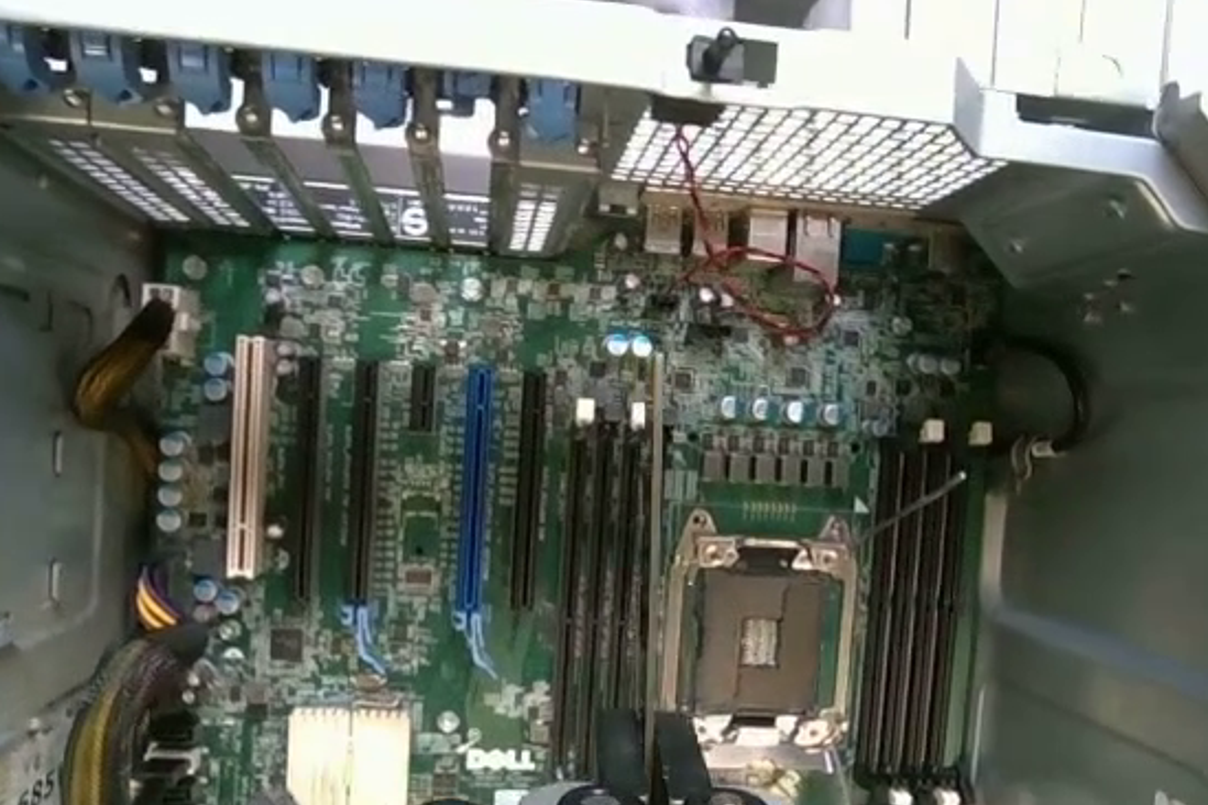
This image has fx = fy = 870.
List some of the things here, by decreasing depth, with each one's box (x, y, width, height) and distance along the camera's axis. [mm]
red wire: [673, 128, 163, 211], 329 mm
black yellow cable bundle: [134, 565, 49, 66], 290 mm
black yellow cable bundle: [73, 299, 101, 176], 253 mm

